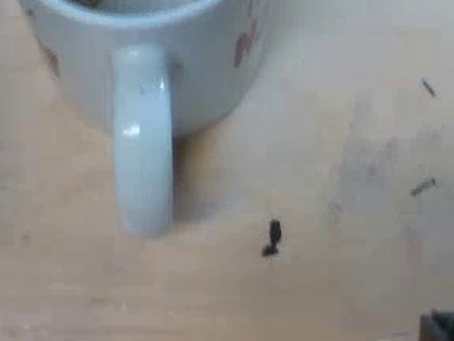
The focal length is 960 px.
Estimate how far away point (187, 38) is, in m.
0.27
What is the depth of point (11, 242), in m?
0.34
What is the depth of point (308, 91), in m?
0.35
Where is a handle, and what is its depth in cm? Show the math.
Location: (142, 91)
Edge pixels: (115, 140), (172, 140)
Size in pixels = 172 - 115 = 57 px
Physical size ≈ 1.6 cm
Depth = focal length × physical size / size in pixels = 960 × 1.6 / 57 = 26.9 cm
